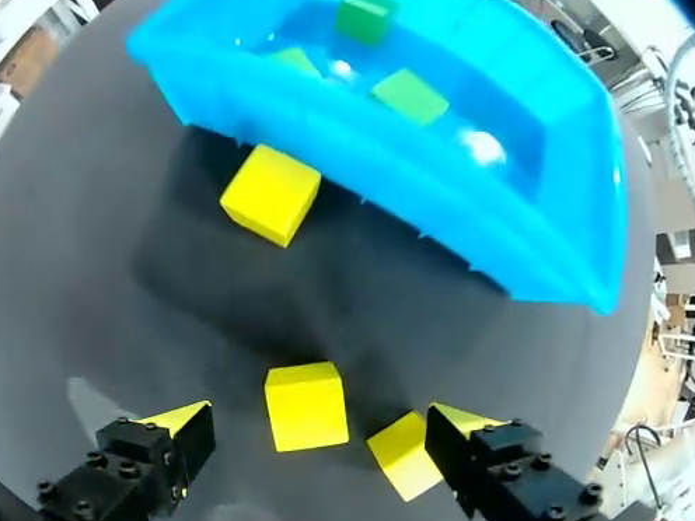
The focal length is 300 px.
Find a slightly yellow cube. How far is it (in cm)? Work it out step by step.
Location: (303, 395)
Opposite edges: (267, 411), (344, 401)
Span in the image = √((344 - 267)² + (411 - 401)²) = 78 px
Real span ≈ 3.0 cm
Distance from the camera = focal length × real span / span in the image = 300 × 3.0 / 78 = 11.5 cm
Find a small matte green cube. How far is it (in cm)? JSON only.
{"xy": [294, 56], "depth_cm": 10.3}
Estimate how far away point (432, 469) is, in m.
0.116
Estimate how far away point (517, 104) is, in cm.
14.5
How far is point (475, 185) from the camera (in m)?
0.077
